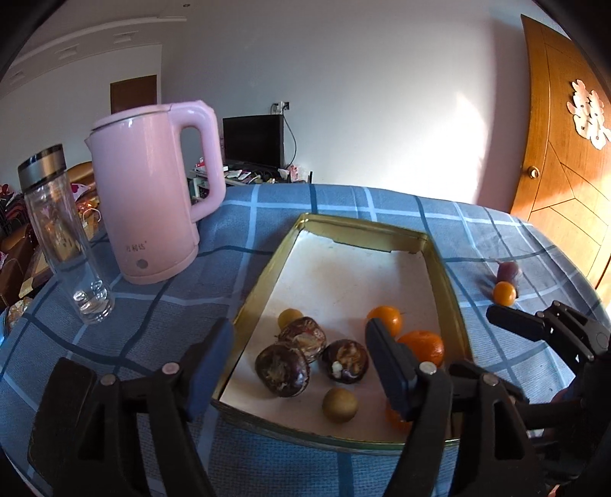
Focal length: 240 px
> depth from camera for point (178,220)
10.9 in.
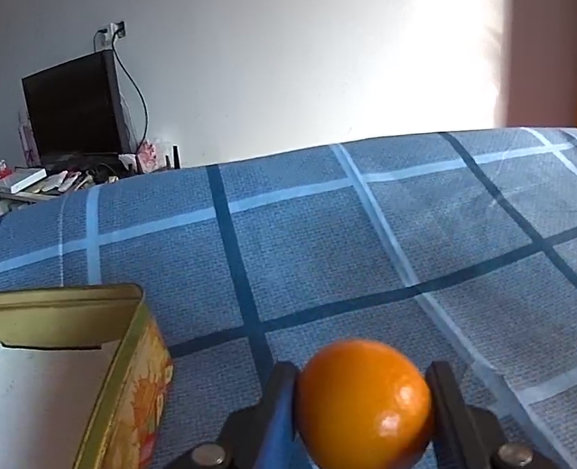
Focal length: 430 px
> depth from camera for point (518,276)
10.0 in.
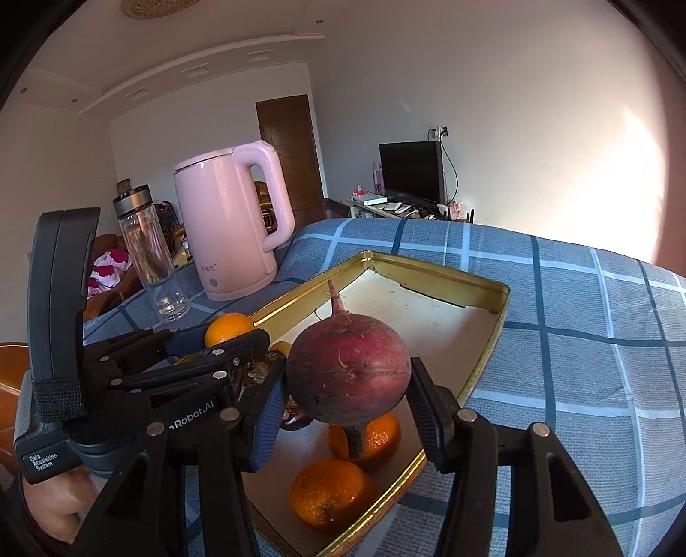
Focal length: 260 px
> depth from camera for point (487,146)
47.4 in.
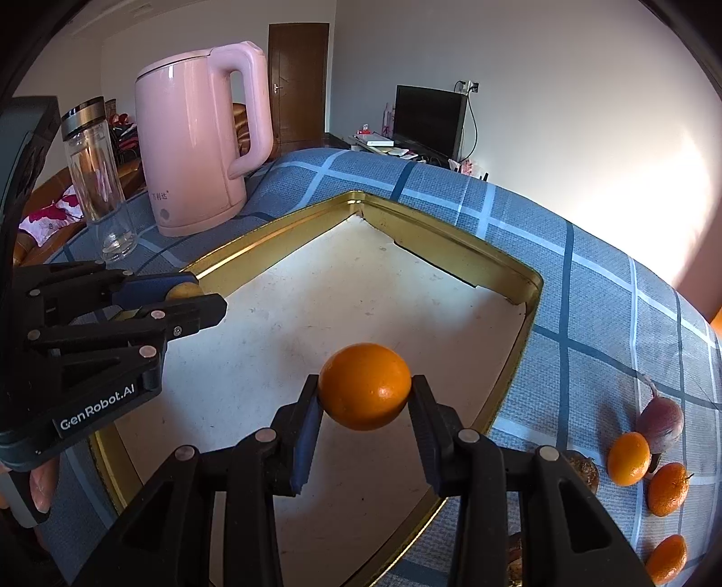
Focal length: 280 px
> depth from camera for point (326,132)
143.2 in.
